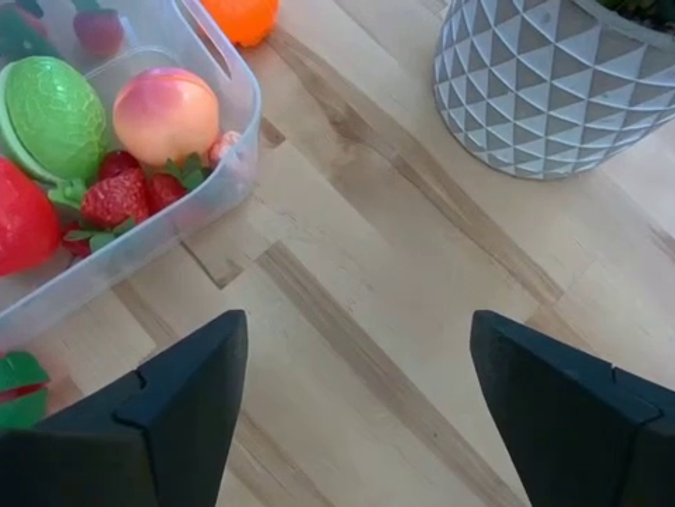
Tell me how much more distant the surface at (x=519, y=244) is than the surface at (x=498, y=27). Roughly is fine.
~8 centimetres
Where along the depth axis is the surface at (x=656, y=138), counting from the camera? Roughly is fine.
~29 centimetres
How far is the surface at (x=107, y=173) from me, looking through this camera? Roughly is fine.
~24 centimetres
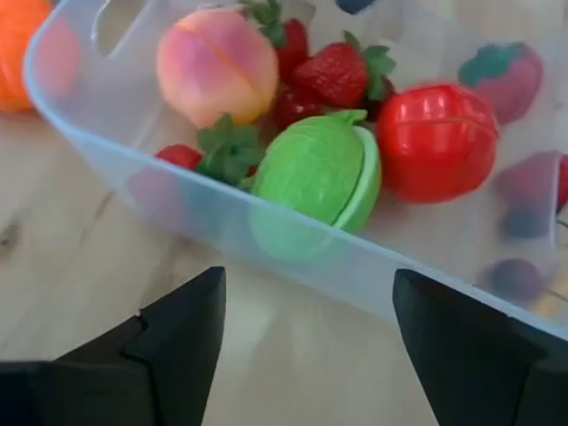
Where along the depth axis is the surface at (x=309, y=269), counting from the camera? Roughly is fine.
~17 centimetres
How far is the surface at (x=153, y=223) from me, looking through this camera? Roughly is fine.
~17 centimetres
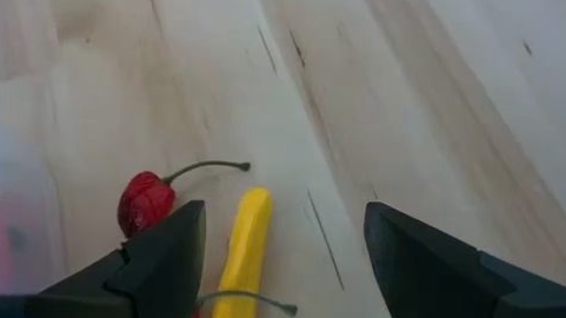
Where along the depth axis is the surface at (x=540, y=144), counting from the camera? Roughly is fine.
~16 centimetres
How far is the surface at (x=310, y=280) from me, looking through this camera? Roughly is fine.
~14 centimetres
